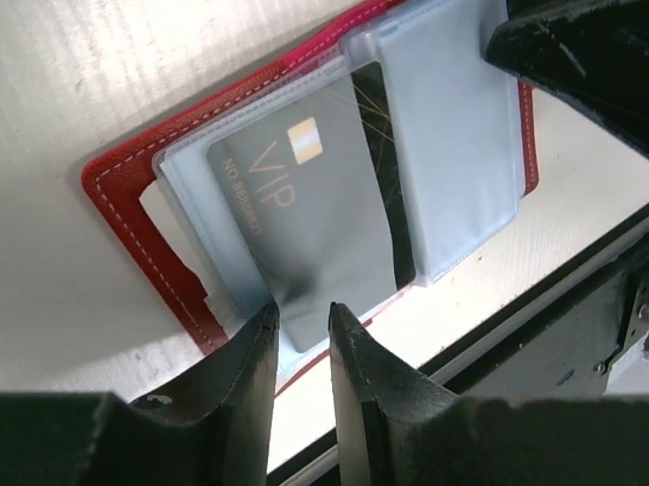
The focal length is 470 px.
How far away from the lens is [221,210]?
0.398ft

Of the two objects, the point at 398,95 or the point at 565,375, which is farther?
the point at 565,375

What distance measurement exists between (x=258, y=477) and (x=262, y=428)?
1.2cm

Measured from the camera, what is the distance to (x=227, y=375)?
8.6 centimetres

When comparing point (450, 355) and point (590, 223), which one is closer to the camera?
point (450, 355)

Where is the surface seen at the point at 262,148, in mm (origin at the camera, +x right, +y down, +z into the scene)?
(-16, -24, 121)

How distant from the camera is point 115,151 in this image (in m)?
0.11

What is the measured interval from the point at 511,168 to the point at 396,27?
8.5 centimetres

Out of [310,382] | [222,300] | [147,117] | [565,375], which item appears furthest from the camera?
[565,375]

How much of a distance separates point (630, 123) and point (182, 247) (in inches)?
5.20

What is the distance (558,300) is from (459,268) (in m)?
0.11

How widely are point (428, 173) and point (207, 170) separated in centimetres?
7.6

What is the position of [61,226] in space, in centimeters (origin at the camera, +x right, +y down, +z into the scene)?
(-6.1, -0.4, 10.5)

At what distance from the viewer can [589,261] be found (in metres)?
0.29

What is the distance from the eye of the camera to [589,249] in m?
0.28

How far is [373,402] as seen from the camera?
0.234ft

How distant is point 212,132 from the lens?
114 mm

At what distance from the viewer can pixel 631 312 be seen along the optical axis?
1.111ft

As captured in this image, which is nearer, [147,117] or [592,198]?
[147,117]

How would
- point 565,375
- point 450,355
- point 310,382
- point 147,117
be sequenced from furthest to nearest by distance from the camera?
point 565,375 → point 450,355 → point 310,382 → point 147,117

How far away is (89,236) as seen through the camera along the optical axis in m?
0.11

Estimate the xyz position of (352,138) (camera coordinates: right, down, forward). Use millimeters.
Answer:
(8, -30, 135)

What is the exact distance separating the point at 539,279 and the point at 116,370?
0.719ft
